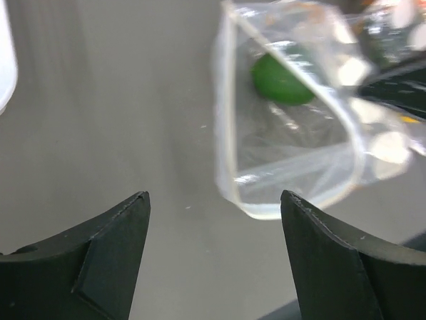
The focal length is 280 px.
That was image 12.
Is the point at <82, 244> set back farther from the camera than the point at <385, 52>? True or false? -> False.
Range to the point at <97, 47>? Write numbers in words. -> Twelve inches.
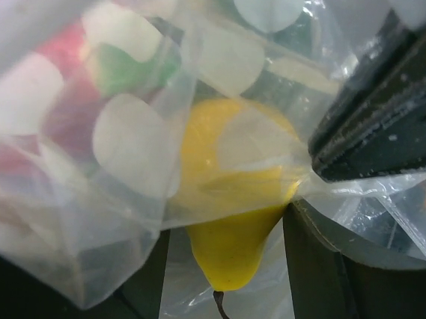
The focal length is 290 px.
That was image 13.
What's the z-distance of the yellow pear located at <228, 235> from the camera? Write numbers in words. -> Five inches.
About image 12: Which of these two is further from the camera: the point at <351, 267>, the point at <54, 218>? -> The point at <54, 218>.
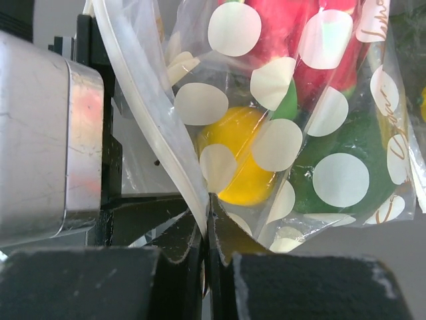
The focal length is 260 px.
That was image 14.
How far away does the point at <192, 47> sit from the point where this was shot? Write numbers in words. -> Six inches.
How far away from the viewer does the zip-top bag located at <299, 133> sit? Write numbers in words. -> Six inches.
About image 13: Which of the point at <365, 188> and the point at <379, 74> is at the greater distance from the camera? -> The point at <365, 188>.
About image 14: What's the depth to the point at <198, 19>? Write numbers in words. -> Six inches.
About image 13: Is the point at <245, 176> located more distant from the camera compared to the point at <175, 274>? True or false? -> False.
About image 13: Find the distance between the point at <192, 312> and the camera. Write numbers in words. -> Seven inches.
